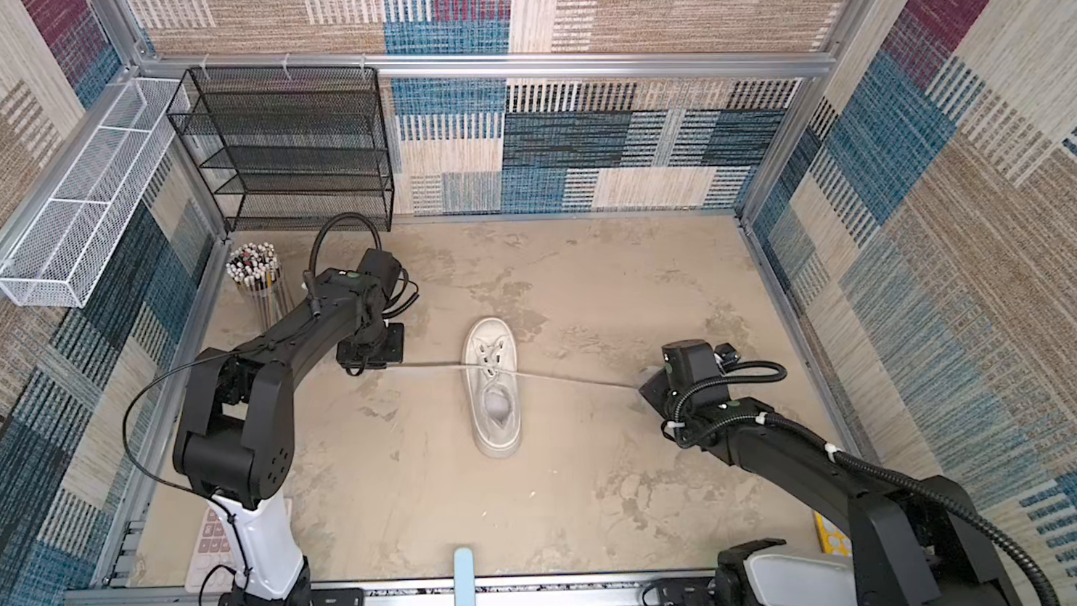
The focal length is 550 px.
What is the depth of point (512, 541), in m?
0.813
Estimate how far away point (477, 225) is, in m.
1.223
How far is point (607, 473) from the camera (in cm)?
87.2
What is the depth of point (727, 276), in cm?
112.6
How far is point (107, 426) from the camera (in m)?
0.866
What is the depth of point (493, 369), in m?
0.915
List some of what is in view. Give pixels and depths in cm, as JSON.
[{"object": "white canvas sneaker", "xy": [492, 371], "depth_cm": 91.0}, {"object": "white wire mesh basket", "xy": [70, 236], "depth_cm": 74.1}, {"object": "black wire mesh shelf", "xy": [287, 145], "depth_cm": 111.4}]
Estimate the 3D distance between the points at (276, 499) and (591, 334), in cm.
64.3
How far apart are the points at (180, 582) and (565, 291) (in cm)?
80.3
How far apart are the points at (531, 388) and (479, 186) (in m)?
0.473
